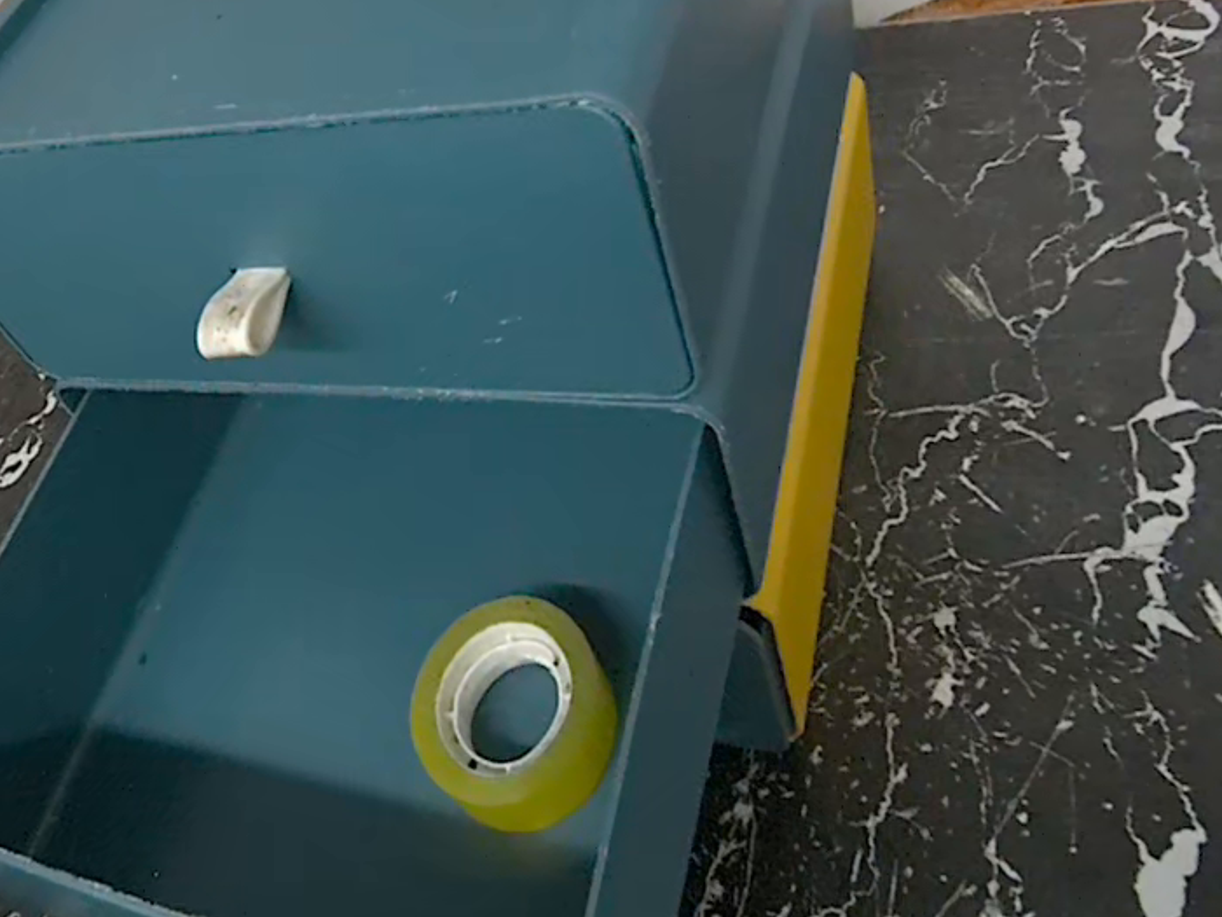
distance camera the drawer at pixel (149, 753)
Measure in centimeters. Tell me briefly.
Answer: The drawer at pixel (149, 753) sits 32.9 centimeters from the camera.
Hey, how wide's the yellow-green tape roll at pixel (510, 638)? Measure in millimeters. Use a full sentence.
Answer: For the yellow-green tape roll at pixel (510, 638), the width is 47 millimeters.
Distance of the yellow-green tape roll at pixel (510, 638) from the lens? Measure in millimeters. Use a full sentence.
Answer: Seen from the camera, the yellow-green tape roll at pixel (510, 638) lies at a depth of 294 millimeters.
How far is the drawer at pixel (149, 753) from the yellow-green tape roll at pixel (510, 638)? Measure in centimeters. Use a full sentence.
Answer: distance from the drawer at pixel (149, 753) to the yellow-green tape roll at pixel (510, 638) is roughly 11.3 centimeters
